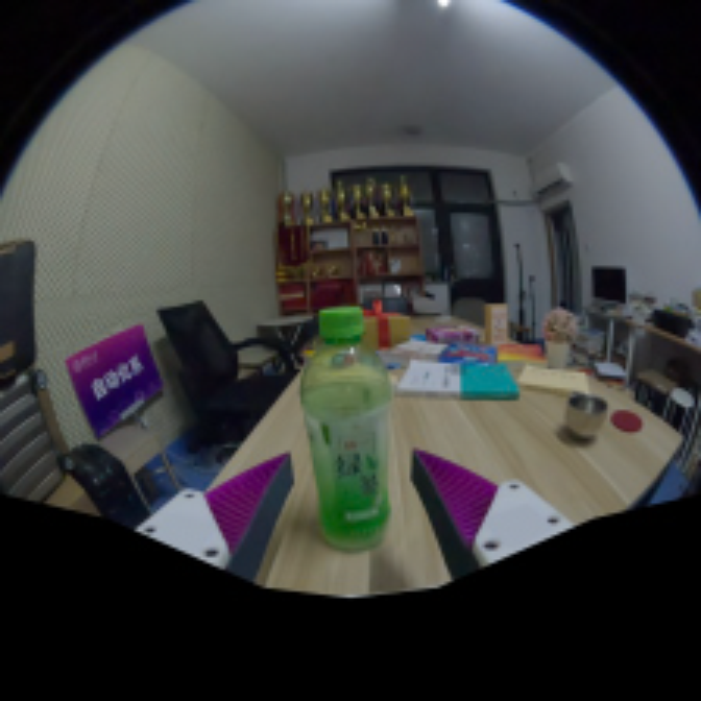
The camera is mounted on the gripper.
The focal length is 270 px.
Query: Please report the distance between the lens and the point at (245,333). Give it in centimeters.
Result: 251 centimeters
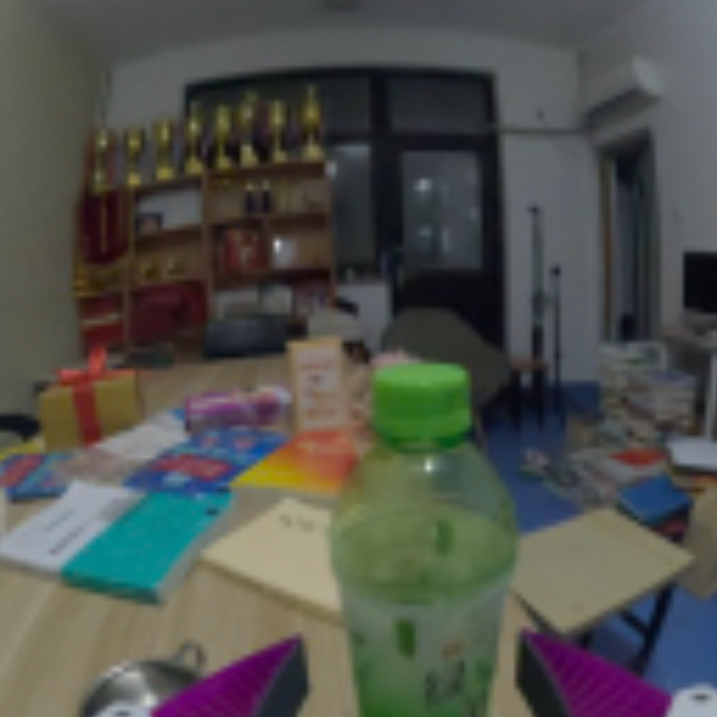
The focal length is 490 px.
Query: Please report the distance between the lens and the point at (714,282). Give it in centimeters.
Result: 208 centimeters
